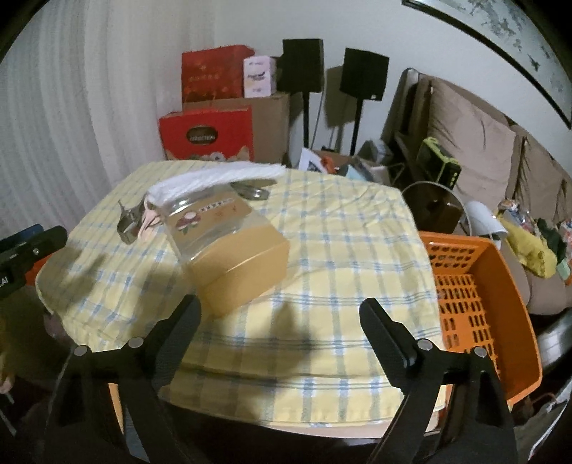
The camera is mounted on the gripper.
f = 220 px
The spot at pixel 237,248 sits 17.7 cm from the camera.
The depth of the spot at pixel 316,267 is 24.0 cm.
As for the spot at pixel 342,312 and the spot at pixel 230,105, the farther away is the spot at pixel 230,105.
